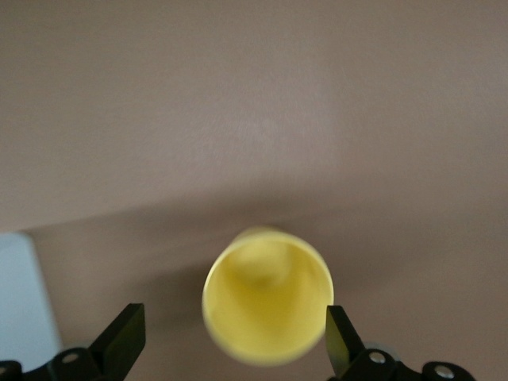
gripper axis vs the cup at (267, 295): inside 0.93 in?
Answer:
No
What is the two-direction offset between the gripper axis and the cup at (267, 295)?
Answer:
0.020 m to the right, 0.030 m down.
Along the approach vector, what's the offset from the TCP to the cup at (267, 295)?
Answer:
Approximately 0.088 m.
